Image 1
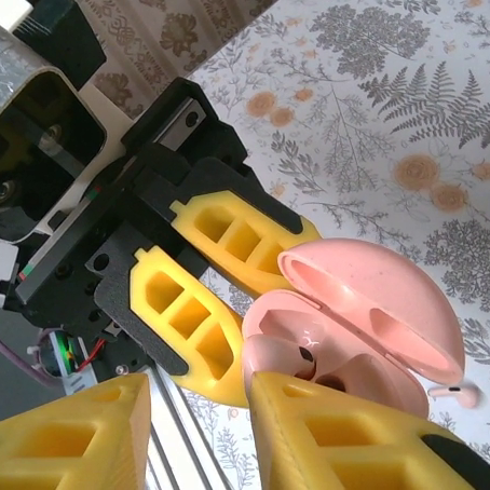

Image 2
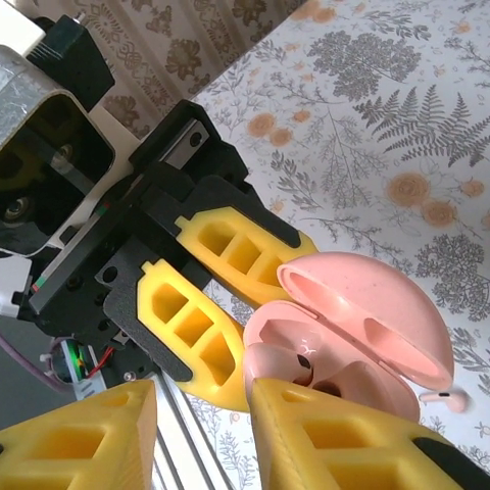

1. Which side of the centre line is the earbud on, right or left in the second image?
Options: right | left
right
